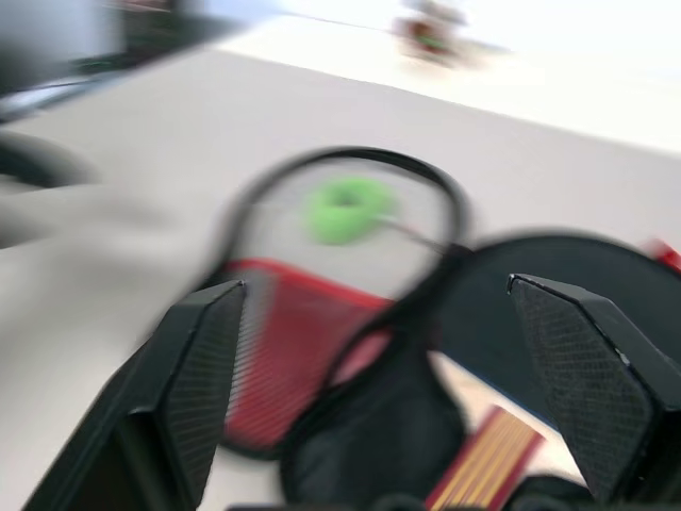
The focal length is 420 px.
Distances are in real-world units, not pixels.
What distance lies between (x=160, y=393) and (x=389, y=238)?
0.28 m

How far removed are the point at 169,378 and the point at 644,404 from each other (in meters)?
0.07

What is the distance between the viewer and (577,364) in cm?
7.8

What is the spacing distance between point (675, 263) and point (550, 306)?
0.959 feet

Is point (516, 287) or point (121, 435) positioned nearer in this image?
point (121, 435)

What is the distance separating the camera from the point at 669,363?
0.07 metres

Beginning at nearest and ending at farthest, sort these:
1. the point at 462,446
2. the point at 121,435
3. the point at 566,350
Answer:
the point at 121,435, the point at 566,350, the point at 462,446

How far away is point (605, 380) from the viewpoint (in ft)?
0.23

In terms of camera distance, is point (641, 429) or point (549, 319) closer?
point (641, 429)

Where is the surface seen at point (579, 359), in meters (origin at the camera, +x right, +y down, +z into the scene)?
(0.046, 0.020, 0.078)

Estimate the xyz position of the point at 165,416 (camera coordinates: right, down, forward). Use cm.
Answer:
(-2.5, 2.4, 6.1)

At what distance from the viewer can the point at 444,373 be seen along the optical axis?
244 mm

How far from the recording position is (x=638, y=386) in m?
0.06

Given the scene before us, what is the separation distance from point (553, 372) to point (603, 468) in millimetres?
21

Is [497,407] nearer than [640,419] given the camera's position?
No

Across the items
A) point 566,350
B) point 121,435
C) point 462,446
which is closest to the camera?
point 121,435

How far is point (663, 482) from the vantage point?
0.201 ft

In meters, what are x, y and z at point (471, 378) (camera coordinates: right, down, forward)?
(0.079, 0.072, 0.242)

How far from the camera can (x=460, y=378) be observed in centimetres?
24.2

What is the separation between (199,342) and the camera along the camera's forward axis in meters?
0.07

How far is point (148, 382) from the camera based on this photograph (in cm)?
6.3

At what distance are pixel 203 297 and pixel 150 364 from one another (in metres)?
0.02
